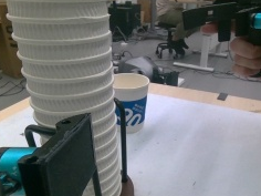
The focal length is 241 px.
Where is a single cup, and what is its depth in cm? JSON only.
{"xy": [130, 102], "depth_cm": 40.5}
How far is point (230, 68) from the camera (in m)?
2.878
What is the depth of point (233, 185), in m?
0.339
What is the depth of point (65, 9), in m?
0.169
